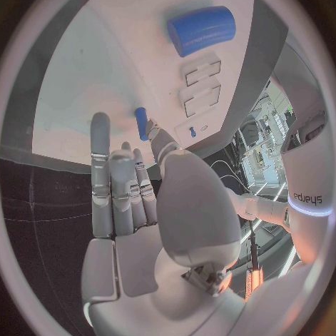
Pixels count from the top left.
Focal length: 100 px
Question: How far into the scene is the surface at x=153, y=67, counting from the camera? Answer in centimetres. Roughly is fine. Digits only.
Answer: 9

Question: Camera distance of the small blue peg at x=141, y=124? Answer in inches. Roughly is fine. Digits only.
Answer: 5

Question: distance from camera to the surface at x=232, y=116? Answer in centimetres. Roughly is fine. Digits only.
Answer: 27

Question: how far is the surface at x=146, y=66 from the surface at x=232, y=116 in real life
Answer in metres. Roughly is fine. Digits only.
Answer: 0.31

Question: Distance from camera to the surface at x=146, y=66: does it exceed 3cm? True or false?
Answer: true

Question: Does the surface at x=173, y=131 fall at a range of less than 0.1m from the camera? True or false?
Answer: false

